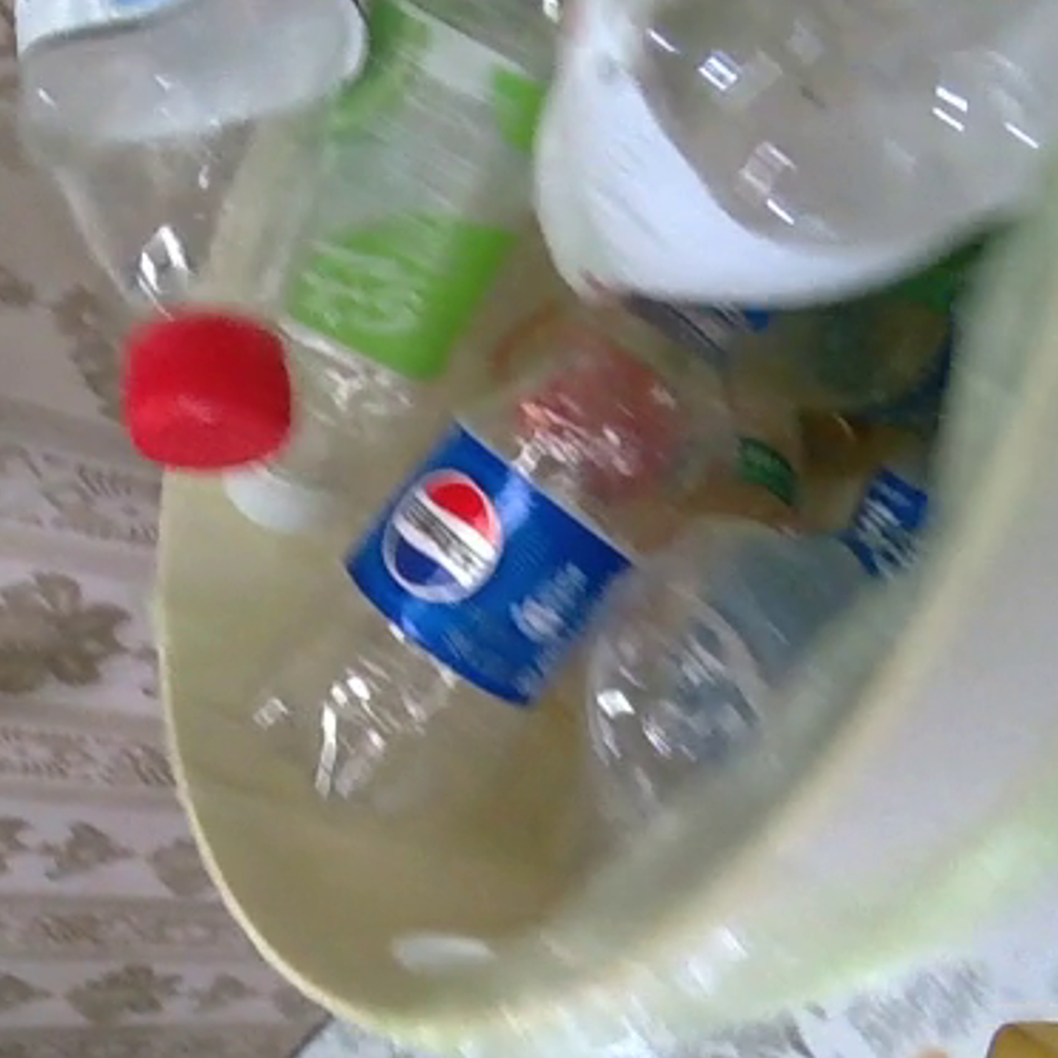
**the red bottle cap located at column 206, row 368 how wide
1: 0.003 m
2: 0.007 m
3: 0.014 m
4: 0.030 m**
4

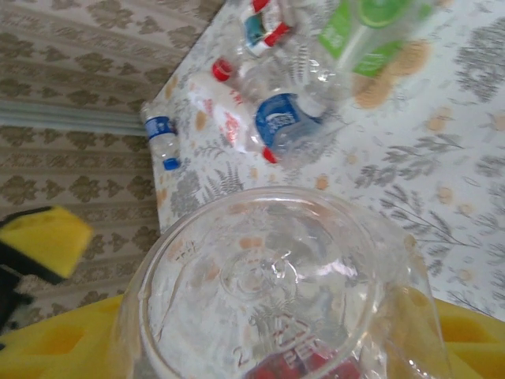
**the blue-and-red-labelled bottle located at column 162, row 133 how wide
1: 0.035 m
2: 0.021 m
3: 0.060 m**
3

